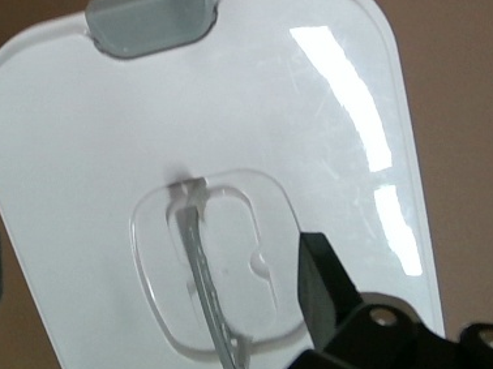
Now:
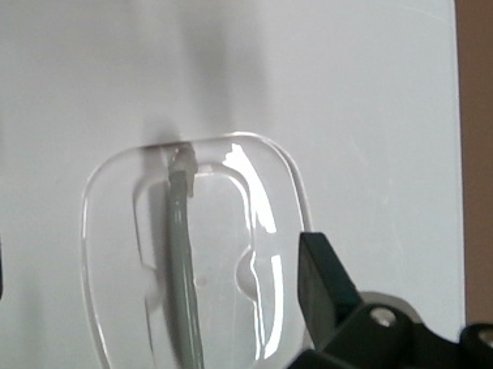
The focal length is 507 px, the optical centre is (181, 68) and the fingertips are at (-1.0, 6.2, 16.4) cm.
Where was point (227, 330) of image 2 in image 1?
[248, 303]
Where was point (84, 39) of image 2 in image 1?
[110, 117]
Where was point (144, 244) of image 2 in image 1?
[179, 249]
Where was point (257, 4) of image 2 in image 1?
[234, 74]
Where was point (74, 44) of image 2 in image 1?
[104, 121]
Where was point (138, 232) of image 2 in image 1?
[174, 242]
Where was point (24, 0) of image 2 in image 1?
[63, 96]
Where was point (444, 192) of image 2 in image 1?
[403, 192]
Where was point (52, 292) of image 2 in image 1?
[120, 287]
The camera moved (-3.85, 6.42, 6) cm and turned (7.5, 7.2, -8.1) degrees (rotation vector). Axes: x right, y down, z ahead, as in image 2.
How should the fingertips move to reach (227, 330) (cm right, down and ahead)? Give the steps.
Match in image 1: (248, 303)
Lens distortion: small
With the camera's turn undone = (248, 303) rotated by (-7.5, -7.2, 8.1) degrees = (146, 391)
Shift in x = 146 - 227 = -81 px
Pixels from centre = 146 - 181 = -35 px
Depth = (focal length · move right - pixels from centre · move ahead) / shift = (507 · (-3.85) - (-35) · 6) / (-81) = (-1951.95 - (-210)) / (-81) = -1741.95 / (-81) = 21.5 cm
Right of the camera = (x - centre x) · depth / focal length = (227 - 181) · 21.5 / 507 = 2.0 cm
Down from the camera = (y - centre y) · depth / focal length = (330 - 68) · 21.5 / 507 = 11.1 cm
From the fingertips = (right, down, depth) - fingertips = (2.0, 11.1, 21.5) - (-1.0, 6.2, 16.4) = (3.0, 4.9, 5.1) cm
Between the fingers? no
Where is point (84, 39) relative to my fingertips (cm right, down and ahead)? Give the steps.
Match in image 1: (110, 117)
Lens distortion: small
With the camera's turn undone = (110, 117) rotated by (-7.5, -7.2, 8.1) degrees = (30, 172)
Shift in y = 172 - 39 = 133 px
Pixels from centre = 172 - 68 = 104 px
Depth = (focal length · move down - pixels from centre · move ahead) / shift = (507 · 6.42 - 104 · 6) / 133 = (3254.94 - 624) / 133 = 2630.94 / 133 = 19.8 cm
Right of the camera = (x - centre x) · depth / focal length = (84 - 181) · 19.8 / 507 = -3.8 cm
Down from the camera = (y - centre y) · depth / focal length = (39 - 68) · 19.8 / 507 = -1.1 cm
From the fingertips = (right, down, depth) - fingertips = (-3.8, -1.1, 19.8) - (-1.0, 6.2, 16.4) = (-2.8, -7.3, 3.4) cm
Between the fingers? no
